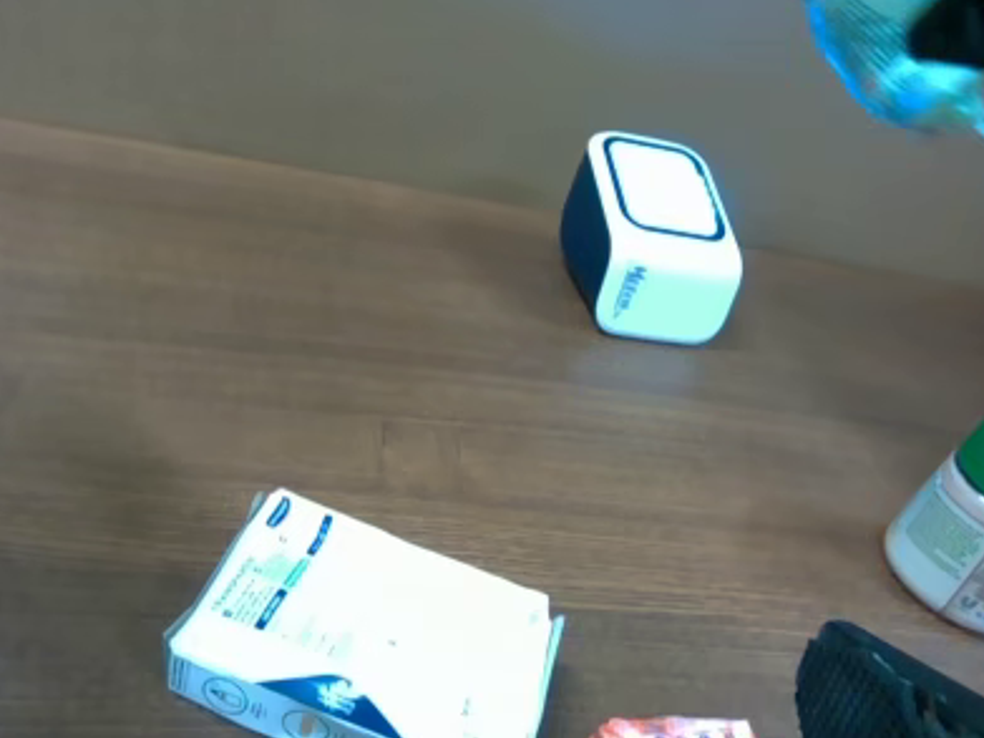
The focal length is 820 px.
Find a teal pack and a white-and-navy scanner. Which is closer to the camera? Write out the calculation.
Teal pack: at (874, 28), depth: about 32.5 cm
White-and-navy scanner: at (658, 235), depth: about 48.3 cm
Compare the depths: 32.5 < 48.3
Closer to the camera: teal pack
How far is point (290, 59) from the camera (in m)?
0.562
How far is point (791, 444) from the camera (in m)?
0.453
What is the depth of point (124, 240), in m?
0.471
